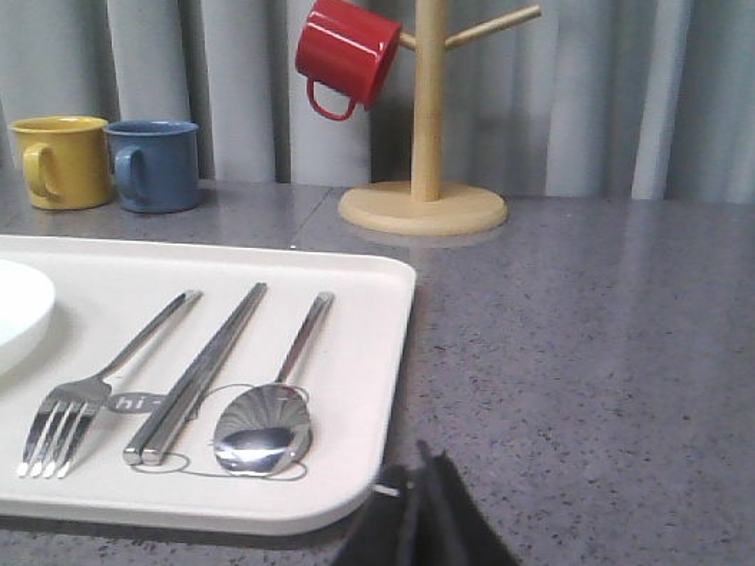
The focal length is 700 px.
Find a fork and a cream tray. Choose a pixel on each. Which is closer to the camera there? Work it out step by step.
Fork: at (72, 404), depth: about 28.5 cm
Cream tray: at (113, 285), depth: about 44.1 cm
Depths: 28.5 < 44.1
Closer: fork
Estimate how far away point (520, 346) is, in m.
0.384
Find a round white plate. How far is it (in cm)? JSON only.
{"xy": [2, 297], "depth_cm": 39.8}
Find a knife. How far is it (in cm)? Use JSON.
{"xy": [155, 436], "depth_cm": 28.3}
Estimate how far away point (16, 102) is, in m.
0.708
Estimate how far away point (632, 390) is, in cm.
34.2
